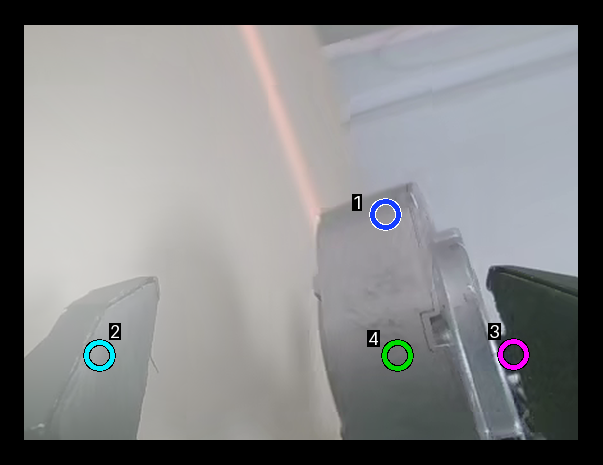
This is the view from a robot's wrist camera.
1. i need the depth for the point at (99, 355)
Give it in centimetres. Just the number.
7.3
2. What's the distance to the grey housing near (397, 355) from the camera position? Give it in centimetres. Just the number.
11.3
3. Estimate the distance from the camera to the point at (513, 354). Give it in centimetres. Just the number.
9.9
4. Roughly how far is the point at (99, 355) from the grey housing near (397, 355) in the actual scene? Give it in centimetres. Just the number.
6.5
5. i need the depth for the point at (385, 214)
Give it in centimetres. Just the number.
11.6
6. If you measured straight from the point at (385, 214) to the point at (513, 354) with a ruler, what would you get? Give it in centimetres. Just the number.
3.9
